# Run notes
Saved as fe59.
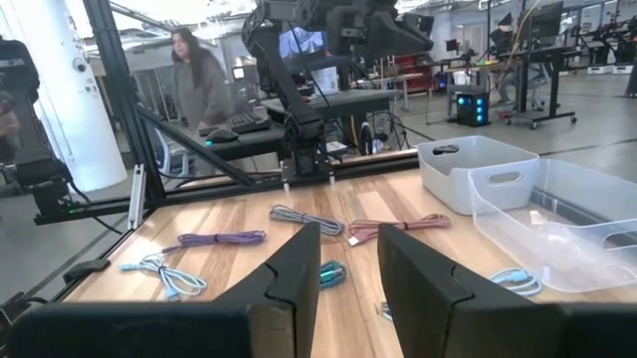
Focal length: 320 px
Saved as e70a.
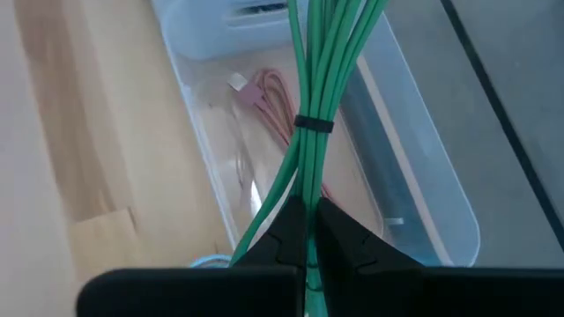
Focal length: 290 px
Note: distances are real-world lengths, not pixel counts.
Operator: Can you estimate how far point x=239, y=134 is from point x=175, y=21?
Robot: 0.086 m
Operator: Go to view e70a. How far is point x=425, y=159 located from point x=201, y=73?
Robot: 0.173 m
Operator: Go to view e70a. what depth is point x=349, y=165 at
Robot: 0.237 m
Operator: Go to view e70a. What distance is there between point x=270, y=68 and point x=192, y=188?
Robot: 0.116 m
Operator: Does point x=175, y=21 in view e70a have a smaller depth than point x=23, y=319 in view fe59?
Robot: no
